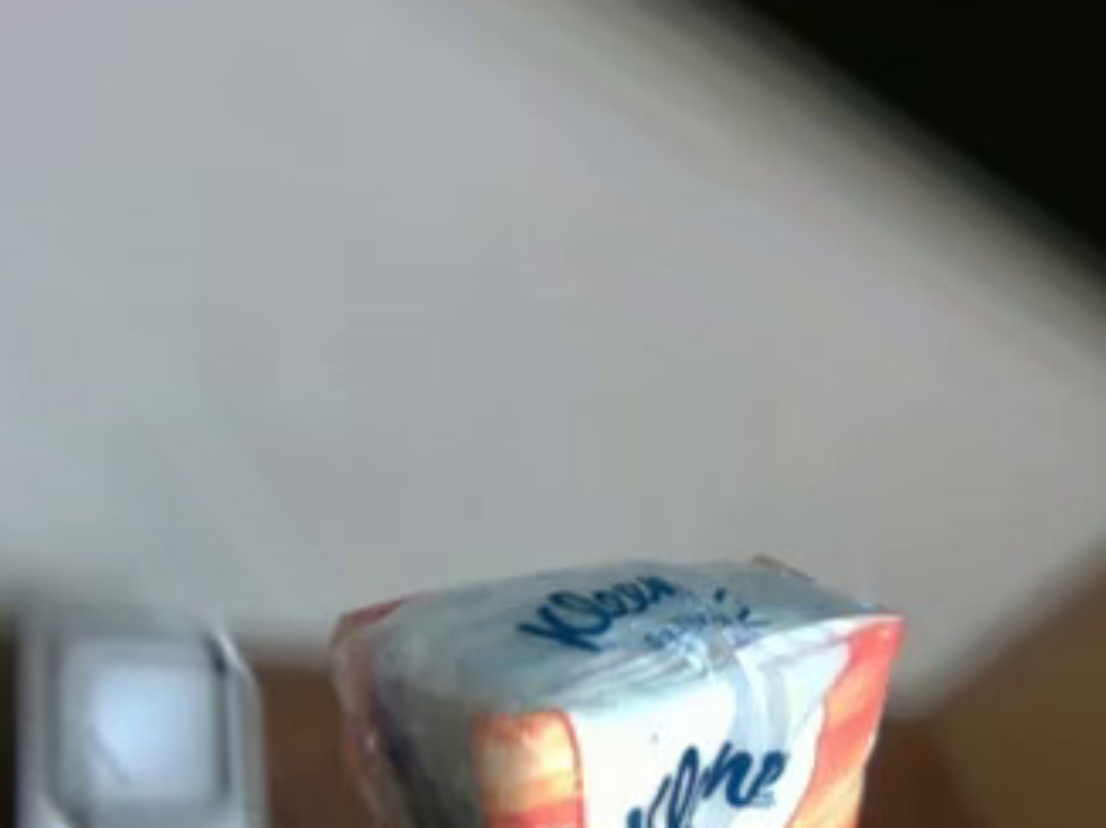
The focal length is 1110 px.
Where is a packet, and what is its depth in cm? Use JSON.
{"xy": [612, 717], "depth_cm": 8.2}
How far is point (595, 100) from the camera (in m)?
0.401
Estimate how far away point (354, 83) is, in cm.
36.1
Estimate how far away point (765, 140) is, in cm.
44.6
